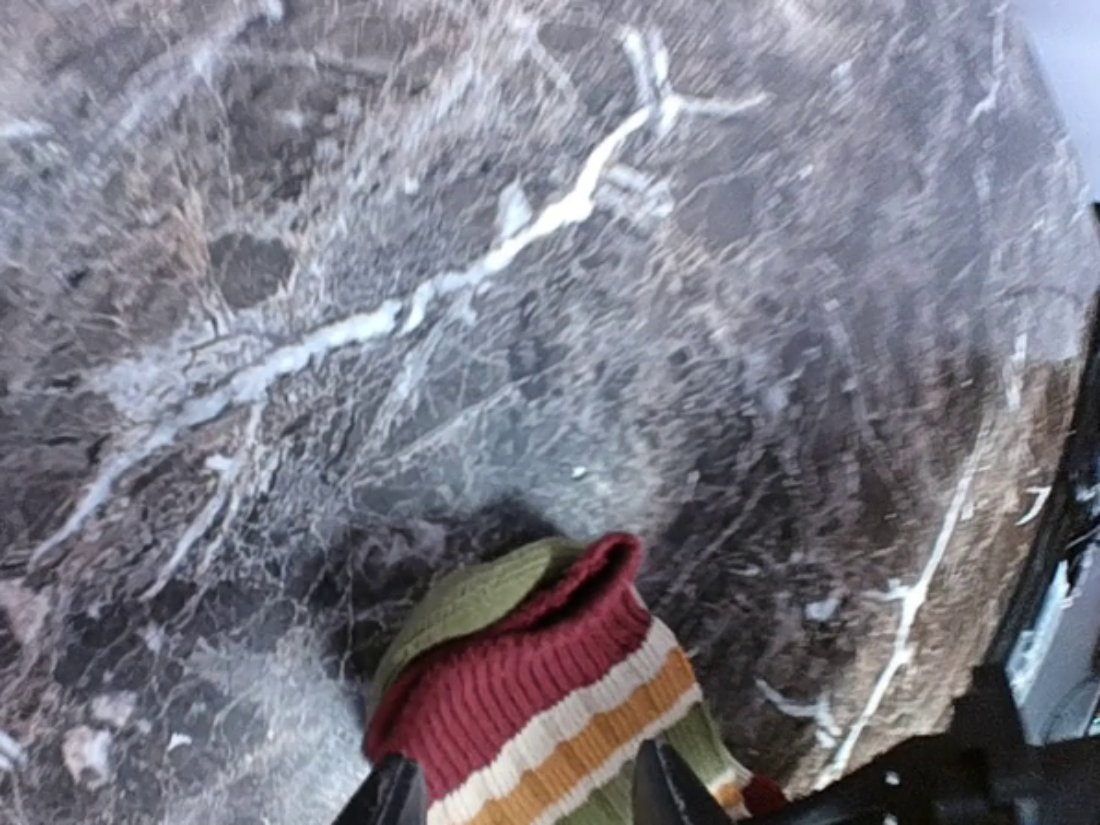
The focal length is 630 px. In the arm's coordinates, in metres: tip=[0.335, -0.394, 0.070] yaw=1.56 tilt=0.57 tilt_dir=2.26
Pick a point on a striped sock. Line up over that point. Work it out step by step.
Striped sock: at (527, 678)
Going straight down, the gripper lands at: (442, 679)
Error right in the image ≈ 0.021 m
Error up in the image ≈ -0.005 m
Image right, in the arm's axes = (cos(yaw), sin(yaw)) = (cos(1.56), sin(1.56)) = (0.011, 1.000)
Image up, in the arm's axes = (-sin(yaw), cos(yaw)) = (-1.000, 0.011)
Move = error right · image right + error up · image up = 0.021 · (0.011, 1.000) + (-0.005) · (-1.000, 0.011) = (0.005, 0.021) m
Goal = tip + move = (0.335, -0.394) + (0.005, 0.021) = (0.340, -0.373) m
Length of the move = √(0.005² + 0.021²) = 0.022 m
Already lined up (within 0.02 m)? 0.022 ≥ 0.02, so no
